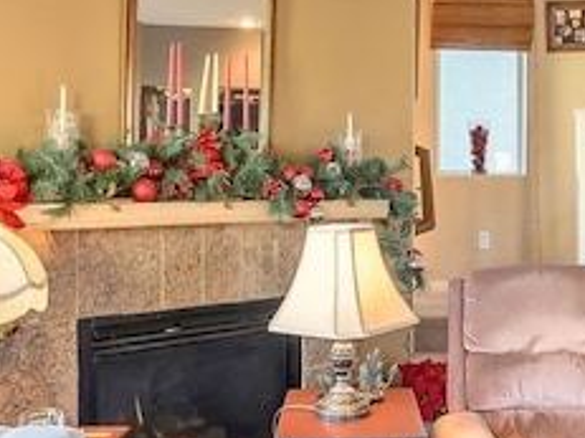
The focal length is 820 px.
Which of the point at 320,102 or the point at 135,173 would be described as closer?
the point at 135,173

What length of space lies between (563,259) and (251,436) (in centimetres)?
304

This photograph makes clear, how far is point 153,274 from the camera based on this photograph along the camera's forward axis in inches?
120

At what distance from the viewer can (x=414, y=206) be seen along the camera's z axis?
142 inches

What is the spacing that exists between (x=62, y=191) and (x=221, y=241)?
0.69m

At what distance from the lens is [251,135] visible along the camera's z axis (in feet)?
10.5

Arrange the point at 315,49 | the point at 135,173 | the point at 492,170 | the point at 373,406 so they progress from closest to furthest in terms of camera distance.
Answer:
the point at 373,406 < the point at 135,173 < the point at 315,49 < the point at 492,170

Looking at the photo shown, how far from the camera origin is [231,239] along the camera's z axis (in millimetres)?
3229

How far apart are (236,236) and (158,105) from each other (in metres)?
0.58

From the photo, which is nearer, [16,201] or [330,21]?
[16,201]

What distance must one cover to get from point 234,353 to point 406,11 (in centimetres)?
175

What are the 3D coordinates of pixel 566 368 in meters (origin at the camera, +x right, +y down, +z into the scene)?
(0.86, 0.47, 2.47)

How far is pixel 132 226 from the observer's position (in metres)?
2.94

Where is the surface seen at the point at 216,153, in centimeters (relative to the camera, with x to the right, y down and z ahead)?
(-27, -25, 309)

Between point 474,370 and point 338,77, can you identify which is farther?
point 338,77

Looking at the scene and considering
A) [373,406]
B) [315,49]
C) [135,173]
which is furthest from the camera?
[315,49]

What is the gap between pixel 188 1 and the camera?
316 centimetres

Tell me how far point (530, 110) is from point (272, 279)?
116 inches

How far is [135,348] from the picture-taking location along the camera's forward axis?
3.06 meters

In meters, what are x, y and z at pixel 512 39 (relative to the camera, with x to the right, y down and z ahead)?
(1.50, -1.22, 5.37)

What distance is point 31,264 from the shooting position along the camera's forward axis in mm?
2116

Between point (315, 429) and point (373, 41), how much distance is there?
207 cm

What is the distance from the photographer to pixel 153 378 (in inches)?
123
